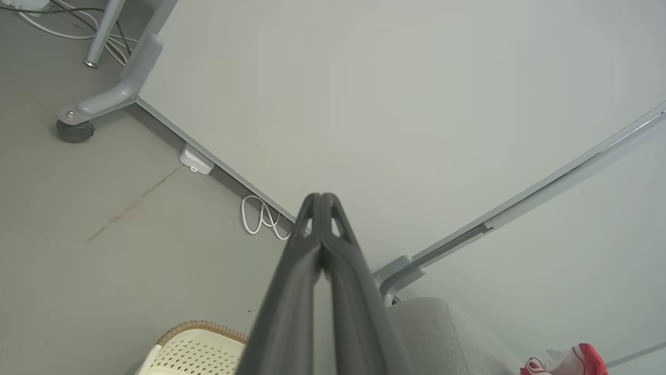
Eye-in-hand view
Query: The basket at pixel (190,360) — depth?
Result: 44.4 cm
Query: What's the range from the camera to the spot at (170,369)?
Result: 44.2 cm
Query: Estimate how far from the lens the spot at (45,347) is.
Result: 36.4 cm
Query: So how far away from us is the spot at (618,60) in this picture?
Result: 58.2 cm
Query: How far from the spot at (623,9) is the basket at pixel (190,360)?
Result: 108.2 cm
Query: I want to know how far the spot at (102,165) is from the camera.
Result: 58.8 cm
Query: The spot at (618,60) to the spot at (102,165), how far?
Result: 118.9 cm
